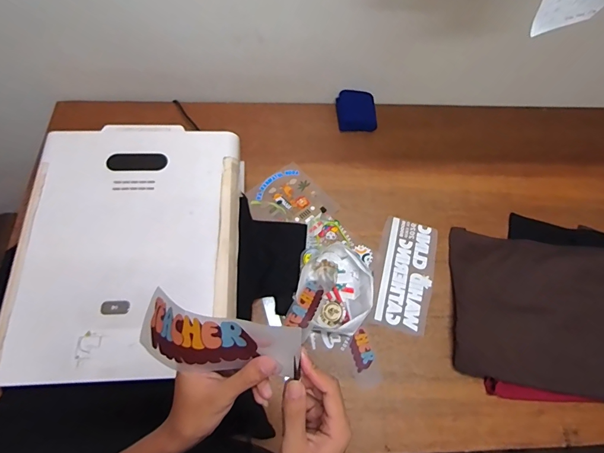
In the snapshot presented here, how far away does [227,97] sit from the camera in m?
1.062

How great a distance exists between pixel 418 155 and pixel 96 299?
858mm

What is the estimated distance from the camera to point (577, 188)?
1.048 meters

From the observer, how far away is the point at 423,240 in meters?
0.930

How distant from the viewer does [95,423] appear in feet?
2.209

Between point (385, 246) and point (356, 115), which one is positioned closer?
point (385, 246)

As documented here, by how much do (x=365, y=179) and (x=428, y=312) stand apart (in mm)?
381

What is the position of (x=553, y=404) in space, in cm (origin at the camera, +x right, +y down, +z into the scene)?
(54.5, 38.7, 79.2)

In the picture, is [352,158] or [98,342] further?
[352,158]

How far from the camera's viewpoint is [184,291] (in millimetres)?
665

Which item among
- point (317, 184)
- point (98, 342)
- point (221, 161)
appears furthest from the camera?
point (317, 184)

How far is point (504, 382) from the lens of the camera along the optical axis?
77.8 centimetres

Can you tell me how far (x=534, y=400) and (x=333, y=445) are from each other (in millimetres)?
685

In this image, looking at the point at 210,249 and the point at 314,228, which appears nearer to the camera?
the point at 210,249

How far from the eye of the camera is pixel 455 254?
3.004ft

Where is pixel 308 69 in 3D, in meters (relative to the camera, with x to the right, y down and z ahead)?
(0.019, -0.436, 1.014)

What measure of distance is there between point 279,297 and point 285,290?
21 millimetres

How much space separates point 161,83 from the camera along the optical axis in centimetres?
102.7

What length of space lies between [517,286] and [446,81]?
59.0cm

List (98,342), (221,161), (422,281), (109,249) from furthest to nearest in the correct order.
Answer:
(422,281) → (221,161) → (109,249) → (98,342)

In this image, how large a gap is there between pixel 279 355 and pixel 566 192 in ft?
3.489

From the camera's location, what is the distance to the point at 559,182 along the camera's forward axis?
1052 millimetres

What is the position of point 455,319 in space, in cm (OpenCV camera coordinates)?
(35.3, 21.5, 84.0)
